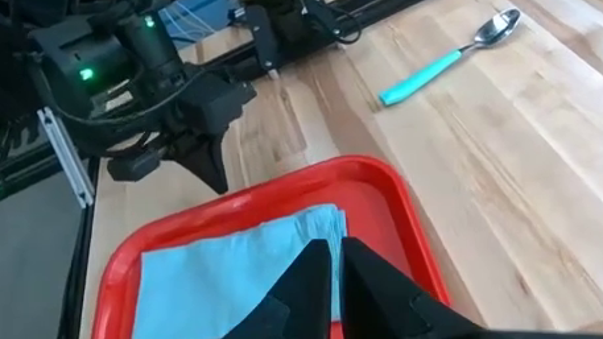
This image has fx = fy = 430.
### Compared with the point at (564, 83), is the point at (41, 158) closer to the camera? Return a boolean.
false

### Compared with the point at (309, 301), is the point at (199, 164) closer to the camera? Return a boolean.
false

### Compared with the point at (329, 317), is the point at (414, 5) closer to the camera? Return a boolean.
false

